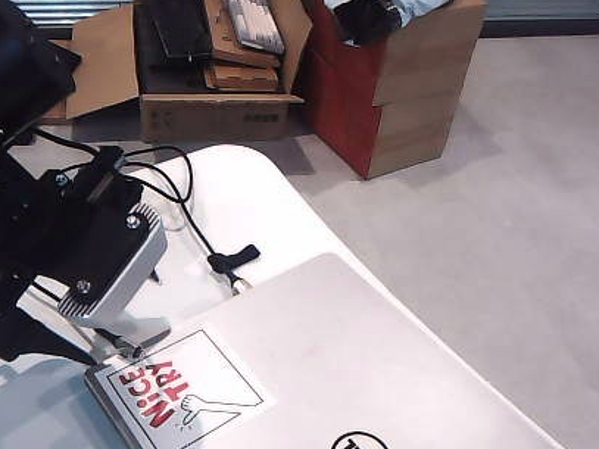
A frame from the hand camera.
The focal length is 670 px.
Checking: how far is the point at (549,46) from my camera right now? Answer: About 267.6 centimetres from the camera.
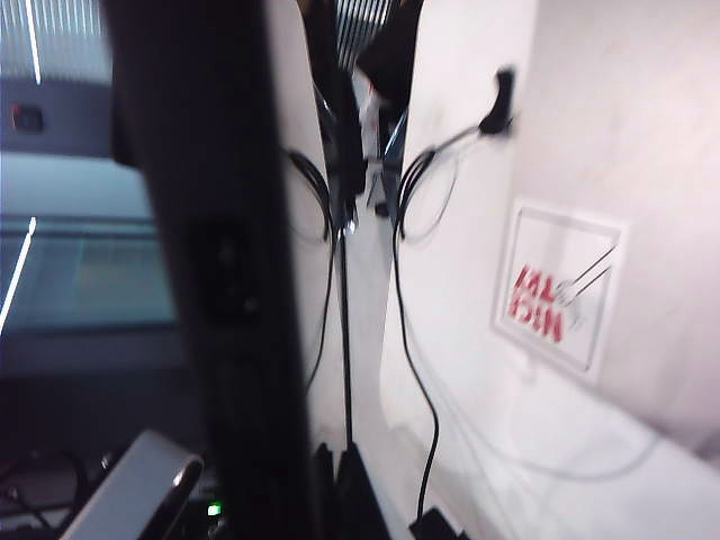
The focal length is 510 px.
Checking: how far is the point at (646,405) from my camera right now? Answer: About 24.4 centimetres from the camera.
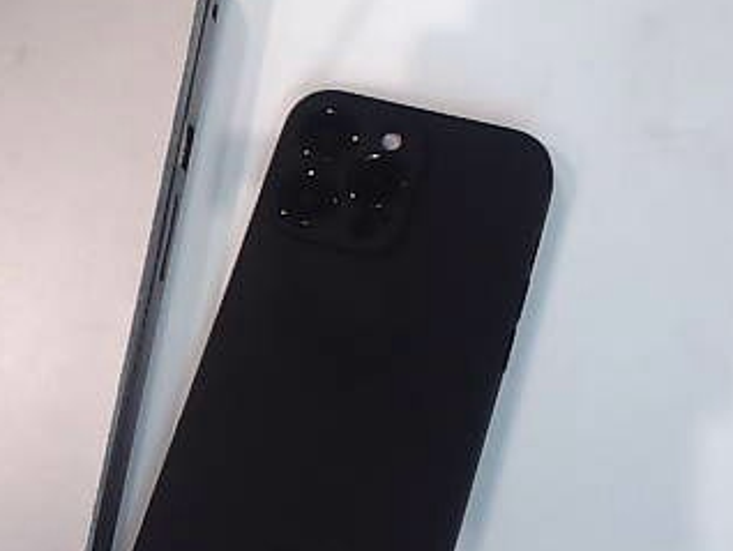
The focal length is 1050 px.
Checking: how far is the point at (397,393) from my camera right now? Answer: About 27.3 centimetres from the camera.
